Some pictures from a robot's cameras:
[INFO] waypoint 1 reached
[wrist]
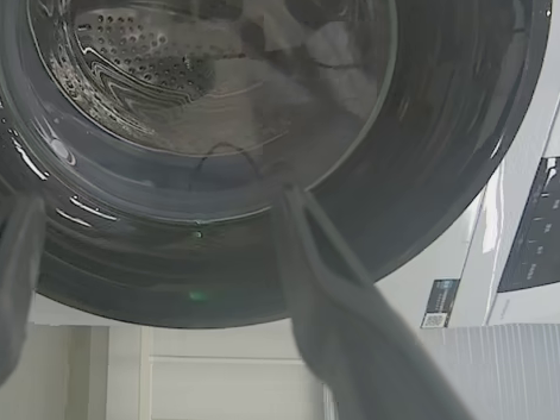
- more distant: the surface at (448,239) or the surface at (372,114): the surface at (448,239)
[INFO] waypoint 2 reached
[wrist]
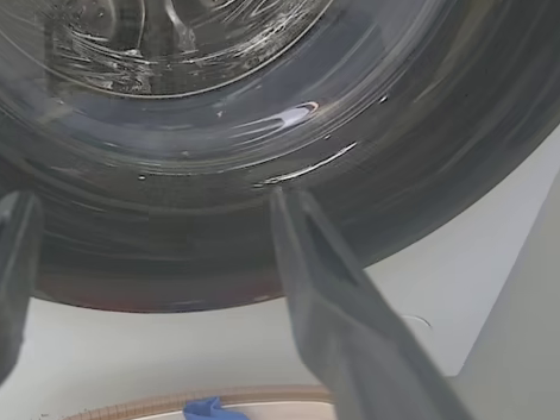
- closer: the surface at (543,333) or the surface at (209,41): the surface at (209,41)
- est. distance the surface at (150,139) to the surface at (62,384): 244mm
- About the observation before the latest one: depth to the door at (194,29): 473mm
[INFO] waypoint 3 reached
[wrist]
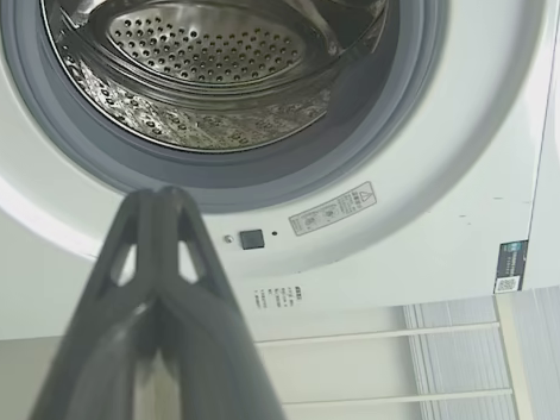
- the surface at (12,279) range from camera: 585mm
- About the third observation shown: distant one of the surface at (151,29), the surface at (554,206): the surface at (151,29)
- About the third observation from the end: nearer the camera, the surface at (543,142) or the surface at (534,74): the surface at (534,74)
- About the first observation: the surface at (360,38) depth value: 461mm
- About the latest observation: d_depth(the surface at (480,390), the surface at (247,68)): 1237mm
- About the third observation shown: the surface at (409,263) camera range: 591mm
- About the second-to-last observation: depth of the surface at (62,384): 488mm
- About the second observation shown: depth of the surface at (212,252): 382mm
